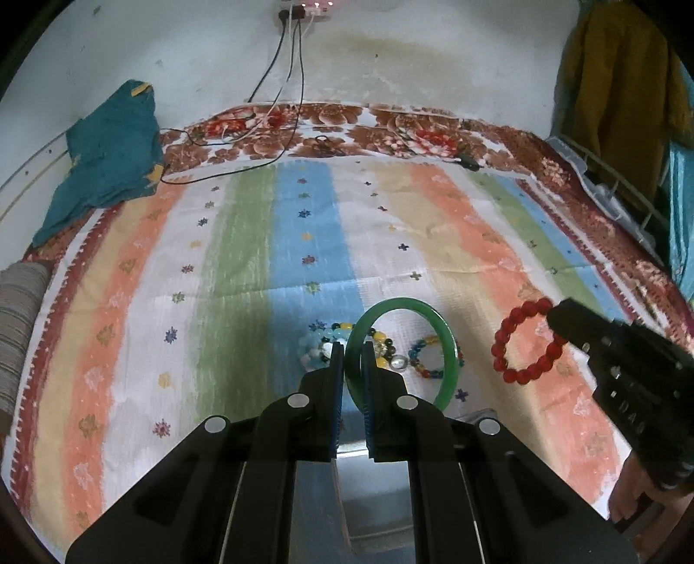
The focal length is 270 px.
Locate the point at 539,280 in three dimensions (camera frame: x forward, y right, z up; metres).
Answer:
(0.401, 0.343, 0.011)

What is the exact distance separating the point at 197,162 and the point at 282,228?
426mm

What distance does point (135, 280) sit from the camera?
31.9 centimetres

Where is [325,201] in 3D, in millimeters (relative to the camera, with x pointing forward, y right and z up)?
(485, -49, 160)

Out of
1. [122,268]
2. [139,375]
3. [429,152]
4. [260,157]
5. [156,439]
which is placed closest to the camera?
[156,439]

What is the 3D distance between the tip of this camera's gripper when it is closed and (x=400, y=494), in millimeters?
175

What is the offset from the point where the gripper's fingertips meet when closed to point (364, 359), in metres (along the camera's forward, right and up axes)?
(-0.022, 0.005, 0.004)

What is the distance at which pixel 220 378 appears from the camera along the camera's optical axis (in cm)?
25.0

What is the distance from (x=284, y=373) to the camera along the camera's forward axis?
268mm

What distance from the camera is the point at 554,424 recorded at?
22.9cm

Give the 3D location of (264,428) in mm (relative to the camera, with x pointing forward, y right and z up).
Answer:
(65, -25, -40)

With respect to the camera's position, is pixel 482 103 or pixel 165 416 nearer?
pixel 165 416

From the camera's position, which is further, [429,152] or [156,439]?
[429,152]

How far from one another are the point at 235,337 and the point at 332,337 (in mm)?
115

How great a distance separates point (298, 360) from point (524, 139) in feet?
3.809

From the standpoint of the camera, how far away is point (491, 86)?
733 mm

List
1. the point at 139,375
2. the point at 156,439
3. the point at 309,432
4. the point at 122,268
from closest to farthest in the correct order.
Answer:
1. the point at 309,432
2. the point at 156,439
3. the point at 139,375
4. the point at 122,268

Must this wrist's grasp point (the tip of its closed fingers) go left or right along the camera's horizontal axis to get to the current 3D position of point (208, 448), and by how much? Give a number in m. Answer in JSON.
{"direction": "left", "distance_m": 0.038}

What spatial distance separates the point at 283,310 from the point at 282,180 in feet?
1.110

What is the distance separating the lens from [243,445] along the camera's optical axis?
0.209ft

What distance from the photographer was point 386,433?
70 mm

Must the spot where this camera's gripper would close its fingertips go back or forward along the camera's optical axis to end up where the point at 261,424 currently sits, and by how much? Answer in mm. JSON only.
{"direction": "back", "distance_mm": 64}

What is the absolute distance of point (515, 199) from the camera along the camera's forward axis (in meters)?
0.607

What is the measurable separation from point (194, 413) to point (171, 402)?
0.107 ft

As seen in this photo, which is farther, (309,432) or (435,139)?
(435,139)

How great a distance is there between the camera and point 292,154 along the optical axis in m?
0.629

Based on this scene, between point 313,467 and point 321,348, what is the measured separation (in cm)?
13.2
